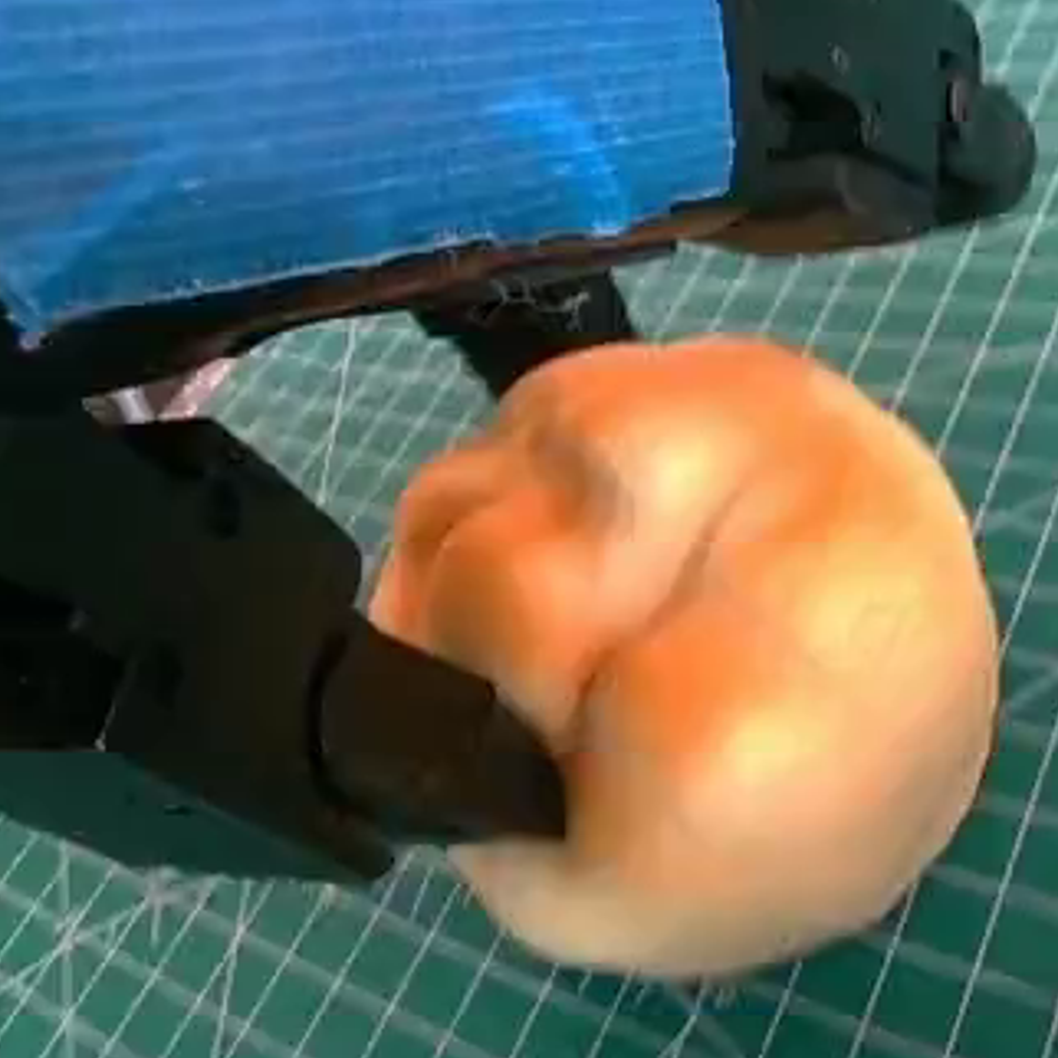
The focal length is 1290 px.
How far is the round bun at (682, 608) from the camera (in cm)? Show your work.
True size ≈ 6.7 cm
Edges: (596, 349), (797, 951)
Size in pixels = √((797 − 596)² + (951 − 349)²) = 635 px
Distance = focal length × true size ÷ size in pixels = 1290 × 6.7 ÷ 635 = 13.6 cm
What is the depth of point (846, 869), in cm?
12.6
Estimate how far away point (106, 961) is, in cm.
18.1
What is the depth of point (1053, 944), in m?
0.138
